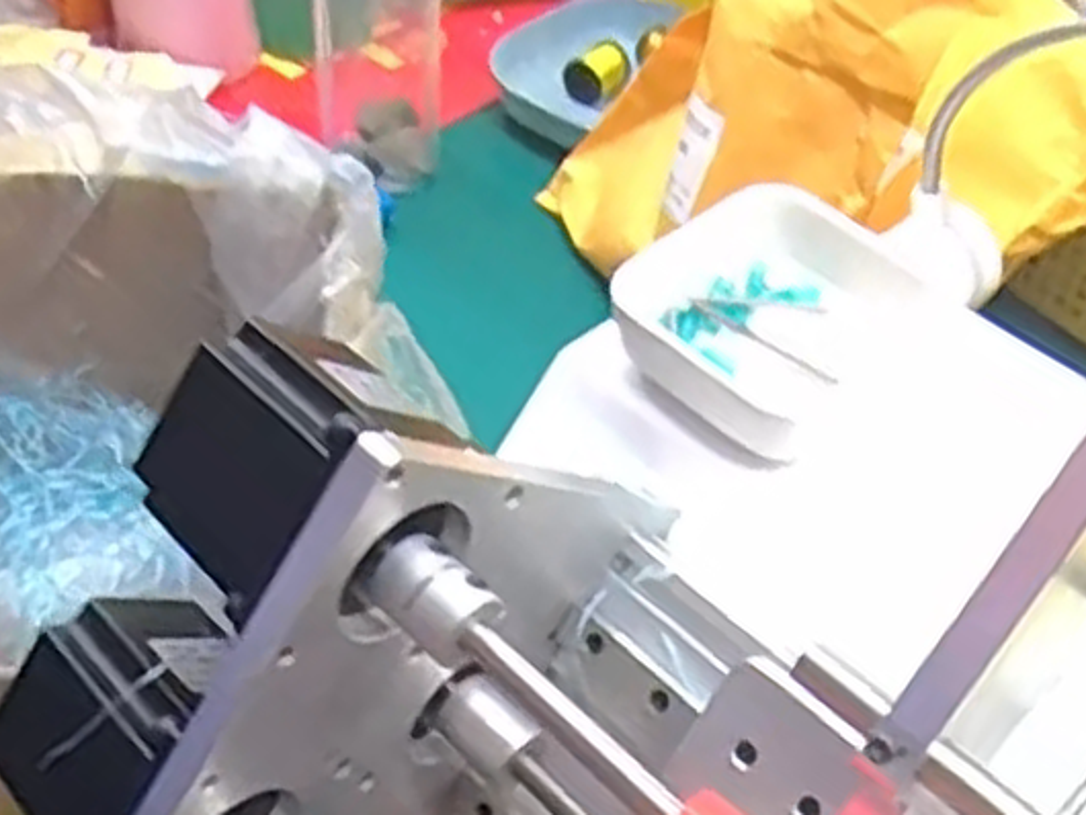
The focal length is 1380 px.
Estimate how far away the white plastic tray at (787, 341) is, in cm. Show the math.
Opposite edges: (684, 223), (865, 404)
Real size ≈ 8.0 cm
Size in the image = √((865 - 684)² + (404 - 223)²) = 256 px
Depth = focal length × real size / size in the image = 1380 × 8.0 / 256 = 43.1 cm
